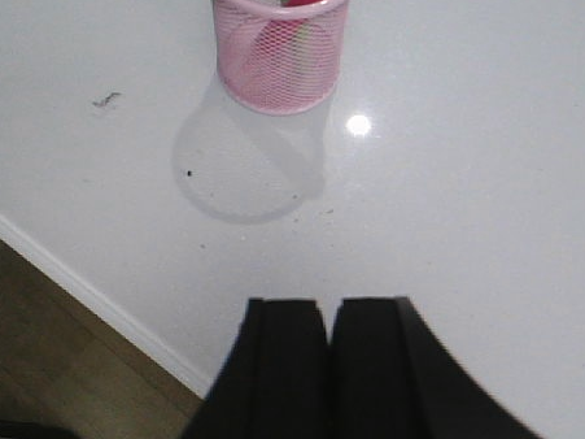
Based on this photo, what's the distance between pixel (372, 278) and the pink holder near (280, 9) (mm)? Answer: Approximately 156 mm.
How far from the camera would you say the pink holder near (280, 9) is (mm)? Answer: I'd estimate 316 mm.
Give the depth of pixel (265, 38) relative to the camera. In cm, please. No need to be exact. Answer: Maybe 34 cm.
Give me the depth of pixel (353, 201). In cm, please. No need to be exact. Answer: The depth is 38 cm.
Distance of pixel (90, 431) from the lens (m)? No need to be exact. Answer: Estimated at 1.08 m.
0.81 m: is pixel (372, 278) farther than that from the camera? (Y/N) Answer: N
